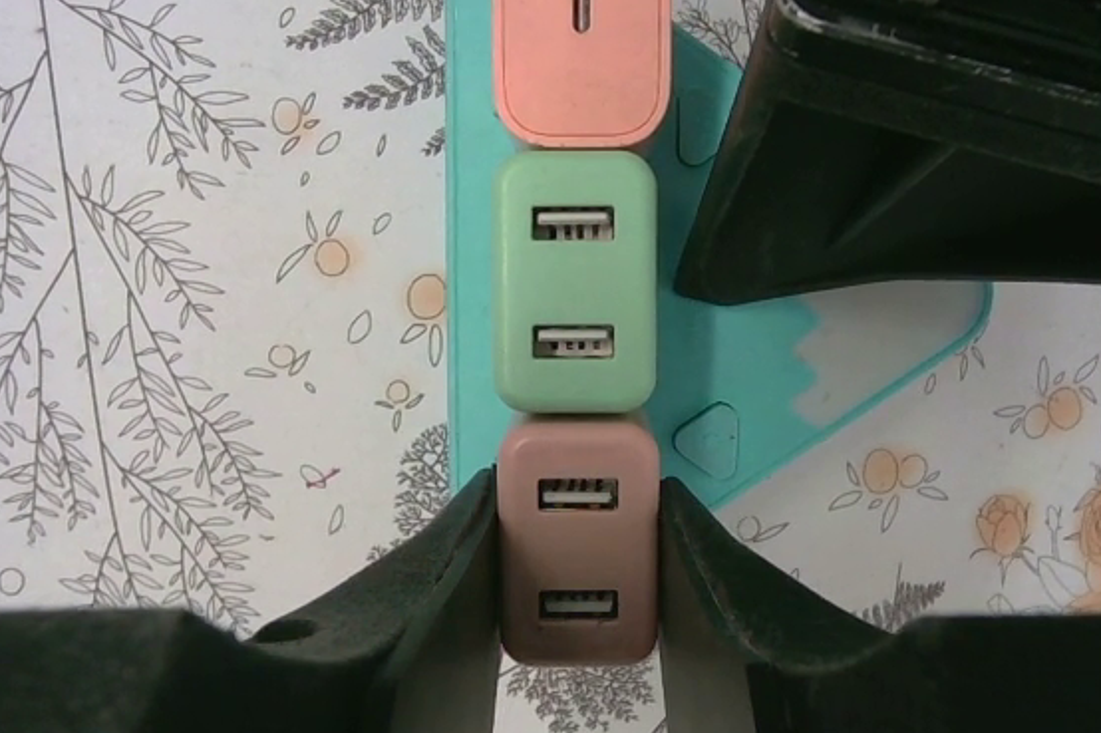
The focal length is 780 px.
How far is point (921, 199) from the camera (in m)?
0.116
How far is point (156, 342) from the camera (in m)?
0.183
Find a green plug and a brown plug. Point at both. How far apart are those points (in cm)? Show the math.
Green plug: at (575, 285), depth ≈ 12.1 cm
Brown plug: at (575, 553), depth ≈ 11.4 cm
Offset in the image plane ≈ 4.0 cm
Depth offset = 12.1 - 11.4 = 0.7 cm
Distance = √(offset in the image plane² + depth offset²) = √(4.0² + 0.7²) = 4.1 cm
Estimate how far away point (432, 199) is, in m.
0.191
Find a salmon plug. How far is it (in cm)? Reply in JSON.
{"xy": [579, 26], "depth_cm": 11.8}
